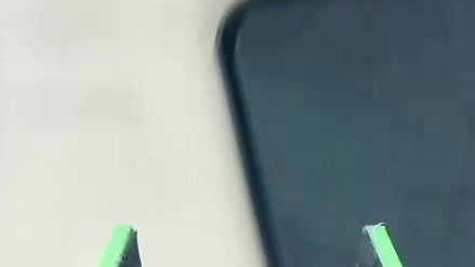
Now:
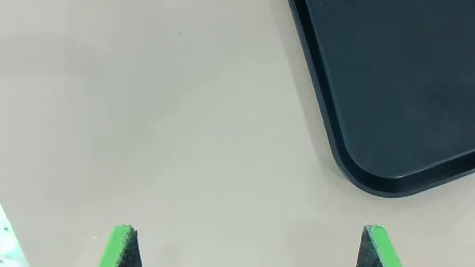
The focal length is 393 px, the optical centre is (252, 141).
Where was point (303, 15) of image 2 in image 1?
[263, 207]
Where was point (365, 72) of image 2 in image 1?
out of view
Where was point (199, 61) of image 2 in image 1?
[150, 242]
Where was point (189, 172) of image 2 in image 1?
out of view
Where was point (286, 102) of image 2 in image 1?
out of view
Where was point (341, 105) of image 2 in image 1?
out of view
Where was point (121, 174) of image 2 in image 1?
out of view
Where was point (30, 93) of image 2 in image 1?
out of view
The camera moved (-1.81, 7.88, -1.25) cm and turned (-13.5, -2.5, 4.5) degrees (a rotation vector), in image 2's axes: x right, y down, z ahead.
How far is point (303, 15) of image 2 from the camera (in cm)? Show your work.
Same point in image 1: (263, 207)
Lens distortion: too large to triangulate
Estimated depth ≈ 29.7 cm
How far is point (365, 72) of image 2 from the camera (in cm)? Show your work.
Same point in image 1: out of view, so can't triangulate
Estimated depth ≈ 31.0 cm
